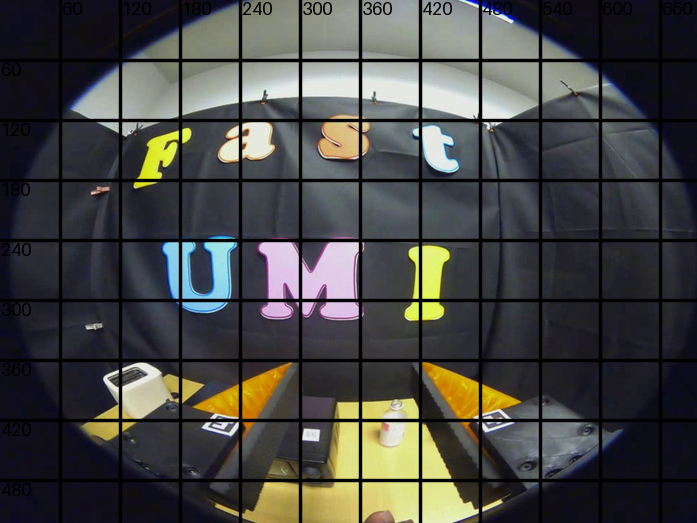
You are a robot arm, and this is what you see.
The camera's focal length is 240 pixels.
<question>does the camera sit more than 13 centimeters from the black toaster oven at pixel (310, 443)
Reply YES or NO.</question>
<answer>YES</answer>
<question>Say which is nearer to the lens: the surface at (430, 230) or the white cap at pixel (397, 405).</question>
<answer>white cap at pixel (397, 405)</answer>
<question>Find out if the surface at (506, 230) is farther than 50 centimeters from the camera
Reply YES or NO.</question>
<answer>YES</answer>
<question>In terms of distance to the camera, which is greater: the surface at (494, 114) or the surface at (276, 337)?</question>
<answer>surface at (494, 114)</answer>
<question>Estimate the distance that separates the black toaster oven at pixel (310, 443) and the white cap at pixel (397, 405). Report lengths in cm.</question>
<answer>24.8</answer>
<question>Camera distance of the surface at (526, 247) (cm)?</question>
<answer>76.3</answer>
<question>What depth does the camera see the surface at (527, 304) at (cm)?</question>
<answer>72.9</answer>
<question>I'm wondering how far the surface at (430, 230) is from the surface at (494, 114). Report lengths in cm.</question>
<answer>104.8</answer>
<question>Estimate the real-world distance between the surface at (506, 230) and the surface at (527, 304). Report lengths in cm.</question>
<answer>37.1</answer>
